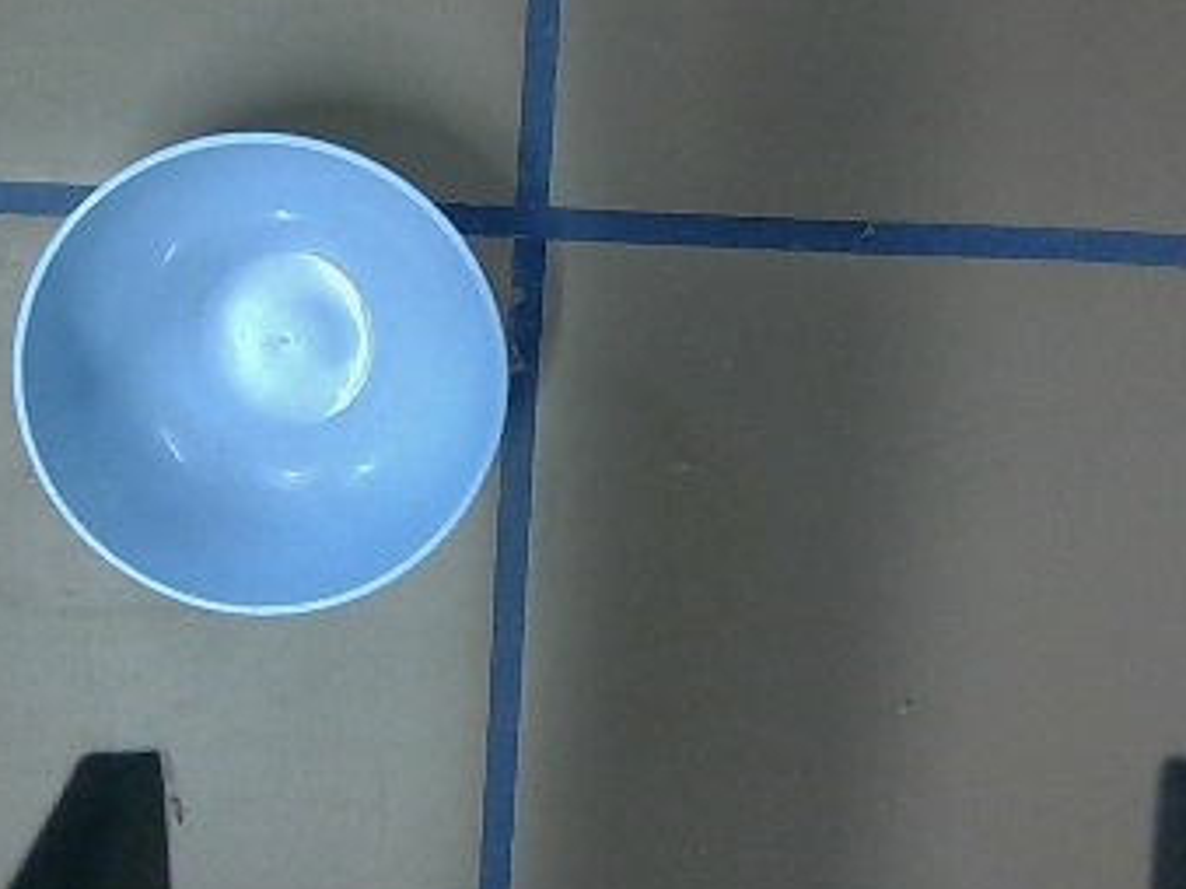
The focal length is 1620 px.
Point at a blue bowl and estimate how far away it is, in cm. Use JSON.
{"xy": [260, 337], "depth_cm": 48.8}
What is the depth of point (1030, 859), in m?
0.519
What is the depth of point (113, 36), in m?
0.486
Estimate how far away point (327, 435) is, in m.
0.490
